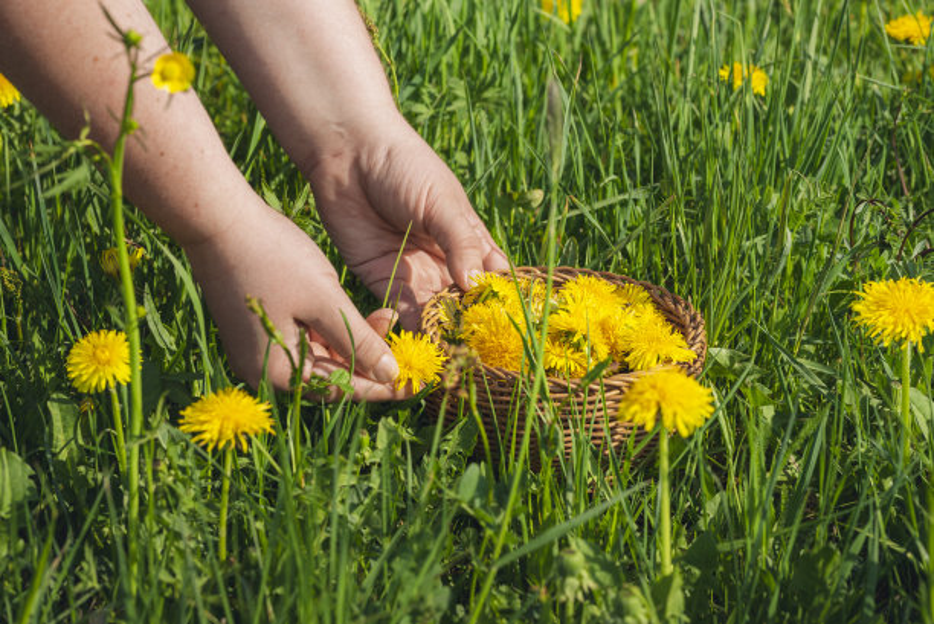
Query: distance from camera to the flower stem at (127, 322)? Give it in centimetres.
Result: 66.3
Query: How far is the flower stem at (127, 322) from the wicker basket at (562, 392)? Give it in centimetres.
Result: 24.9
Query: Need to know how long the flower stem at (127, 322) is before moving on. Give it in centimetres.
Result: 24.5
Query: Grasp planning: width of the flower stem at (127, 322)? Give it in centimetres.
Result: 0.4
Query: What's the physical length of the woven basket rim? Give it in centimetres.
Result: 17.0
